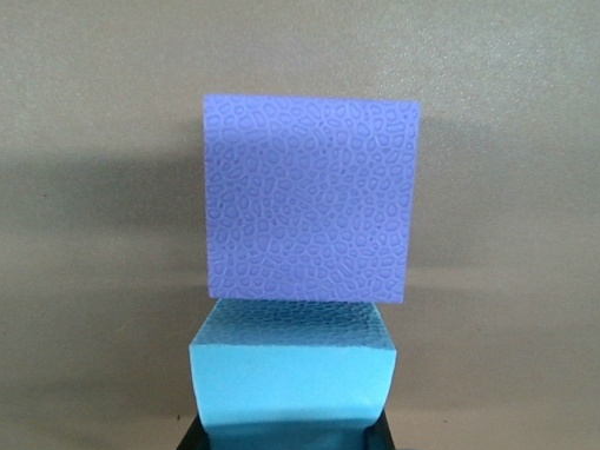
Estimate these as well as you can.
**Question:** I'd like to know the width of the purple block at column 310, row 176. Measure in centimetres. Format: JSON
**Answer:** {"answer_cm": 5.3}

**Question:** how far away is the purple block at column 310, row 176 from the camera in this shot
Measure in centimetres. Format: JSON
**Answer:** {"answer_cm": 11.8}

